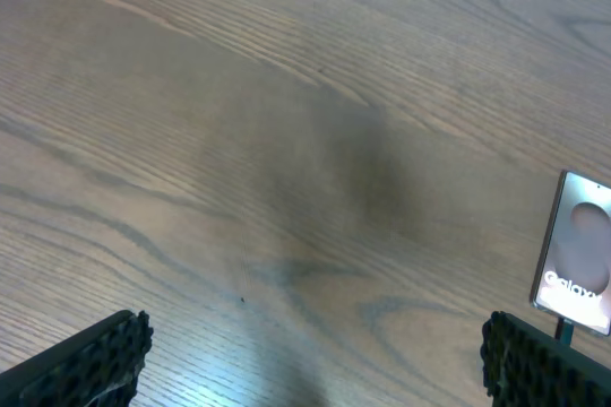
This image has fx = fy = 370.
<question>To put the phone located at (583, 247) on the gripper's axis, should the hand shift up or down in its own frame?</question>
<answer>You'd move down.</answer>
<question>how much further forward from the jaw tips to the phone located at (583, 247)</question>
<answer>0.258 metres in the pointing direction.</answer>
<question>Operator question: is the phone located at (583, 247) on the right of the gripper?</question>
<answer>Yes</answer>
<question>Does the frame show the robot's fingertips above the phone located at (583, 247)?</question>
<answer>No.</answer>
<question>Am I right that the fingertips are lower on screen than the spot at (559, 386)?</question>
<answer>No.</answer>
